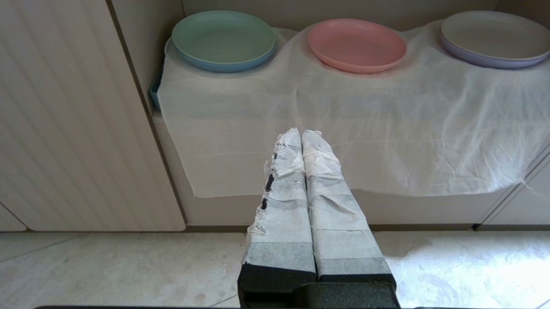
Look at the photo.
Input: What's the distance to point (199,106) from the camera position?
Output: About 51.7 cm.
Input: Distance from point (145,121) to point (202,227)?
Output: About 38.8 cm.
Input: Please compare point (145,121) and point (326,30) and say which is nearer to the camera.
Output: Point (145,121).
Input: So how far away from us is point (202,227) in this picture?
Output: About 79.4 cm.
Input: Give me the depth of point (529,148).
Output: About 58.4 cm.
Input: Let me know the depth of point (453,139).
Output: About 55.5 cm.
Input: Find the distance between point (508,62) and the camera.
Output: About 52.0 cm.
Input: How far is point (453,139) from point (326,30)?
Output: About 34.2 cm.
